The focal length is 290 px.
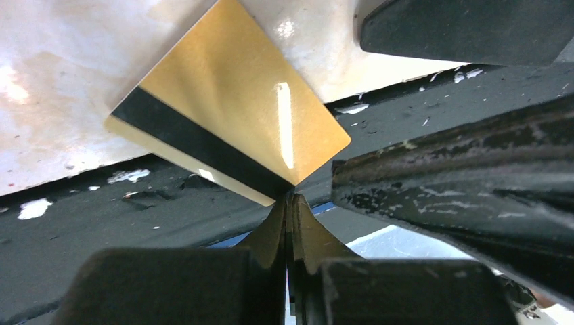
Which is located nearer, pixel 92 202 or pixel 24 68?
pixel 24 68

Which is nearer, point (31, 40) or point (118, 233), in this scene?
point (31, 40)

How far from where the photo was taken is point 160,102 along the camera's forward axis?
91 mm

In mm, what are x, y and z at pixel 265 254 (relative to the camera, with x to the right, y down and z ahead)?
(-7, 24, 76)

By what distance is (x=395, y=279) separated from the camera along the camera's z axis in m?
0.03

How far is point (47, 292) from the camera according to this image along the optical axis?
12.8 cm

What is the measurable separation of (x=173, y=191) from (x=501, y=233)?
10.9cm

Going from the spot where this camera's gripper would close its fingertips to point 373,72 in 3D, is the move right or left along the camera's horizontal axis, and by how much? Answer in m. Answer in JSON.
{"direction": "right", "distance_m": 0.033}

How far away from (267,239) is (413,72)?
0.314 ft

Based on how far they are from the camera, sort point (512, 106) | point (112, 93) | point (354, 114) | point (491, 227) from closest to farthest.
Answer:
point (491, 227) < point (112, 93) < point (354, 114) < point (512, 106)

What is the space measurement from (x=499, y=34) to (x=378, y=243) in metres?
0.17

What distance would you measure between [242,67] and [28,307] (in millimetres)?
143

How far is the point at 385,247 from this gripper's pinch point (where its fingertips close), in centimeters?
13.3

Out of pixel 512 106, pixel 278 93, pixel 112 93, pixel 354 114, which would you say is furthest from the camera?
pixel 512 106

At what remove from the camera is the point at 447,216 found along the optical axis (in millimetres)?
62

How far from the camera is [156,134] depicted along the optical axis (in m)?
0.10

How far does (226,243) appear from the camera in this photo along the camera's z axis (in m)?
0.15

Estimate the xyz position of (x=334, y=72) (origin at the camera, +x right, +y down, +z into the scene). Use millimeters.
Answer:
(16, -35, 112)

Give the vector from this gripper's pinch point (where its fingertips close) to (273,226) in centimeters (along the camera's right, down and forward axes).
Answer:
(-0.6, 0.3, -4.9)

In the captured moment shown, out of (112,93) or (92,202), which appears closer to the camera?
(112,93)

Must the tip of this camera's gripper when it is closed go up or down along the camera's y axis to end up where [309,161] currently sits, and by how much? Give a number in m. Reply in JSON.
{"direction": "up", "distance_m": 0.020}

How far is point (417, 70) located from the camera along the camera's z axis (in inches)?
5.03

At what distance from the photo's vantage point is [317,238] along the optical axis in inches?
3.51

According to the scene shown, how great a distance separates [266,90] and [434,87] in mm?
85

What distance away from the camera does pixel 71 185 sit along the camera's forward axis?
10.0 cm

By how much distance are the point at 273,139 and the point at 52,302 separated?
12.7cm

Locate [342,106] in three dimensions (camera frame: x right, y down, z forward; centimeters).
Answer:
(2.2, -2.4, 12.6)
